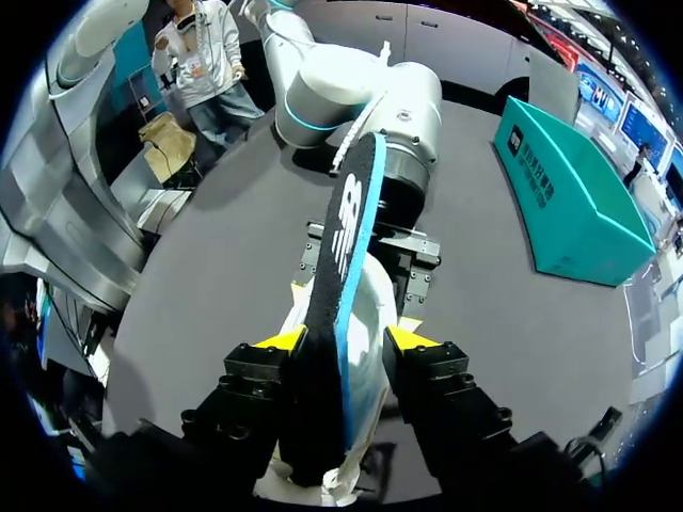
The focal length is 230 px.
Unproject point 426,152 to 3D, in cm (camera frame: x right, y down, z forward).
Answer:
(8.5, -10.0, 21.6)

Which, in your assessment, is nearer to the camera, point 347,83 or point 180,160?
point 347,83

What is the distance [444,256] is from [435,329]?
0.096 meters

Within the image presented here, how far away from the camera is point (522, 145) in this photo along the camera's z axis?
0.973 ft

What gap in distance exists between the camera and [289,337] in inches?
4.10

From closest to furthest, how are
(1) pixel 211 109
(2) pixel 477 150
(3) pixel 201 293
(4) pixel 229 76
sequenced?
(3) pixel 201 293 → (2) pixel 477 150 → (4) pixel 229 76 → (1) pixel 211 109

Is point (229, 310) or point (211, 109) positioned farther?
point (211, 109)

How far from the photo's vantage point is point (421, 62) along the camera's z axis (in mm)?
1589

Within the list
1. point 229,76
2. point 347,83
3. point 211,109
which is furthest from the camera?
point 211,109

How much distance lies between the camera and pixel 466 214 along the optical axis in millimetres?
309

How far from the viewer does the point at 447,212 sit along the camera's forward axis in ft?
1.024

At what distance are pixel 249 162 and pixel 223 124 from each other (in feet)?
3.995

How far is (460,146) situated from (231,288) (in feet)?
1.668

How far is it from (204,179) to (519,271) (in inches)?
22.76

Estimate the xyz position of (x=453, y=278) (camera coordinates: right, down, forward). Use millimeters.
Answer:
(130, 40, 253)

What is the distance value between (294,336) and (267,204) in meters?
0.272

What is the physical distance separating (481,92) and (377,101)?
7.779ft

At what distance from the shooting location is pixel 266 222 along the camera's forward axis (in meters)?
0.314

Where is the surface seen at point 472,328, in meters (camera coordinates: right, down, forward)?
(0.143, 0.093, 0.217)

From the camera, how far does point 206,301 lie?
247 millimetres

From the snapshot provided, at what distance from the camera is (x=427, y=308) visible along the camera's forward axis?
23.5 centimetres

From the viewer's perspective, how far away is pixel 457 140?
0.437 metres

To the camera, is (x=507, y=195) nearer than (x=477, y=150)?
Yes
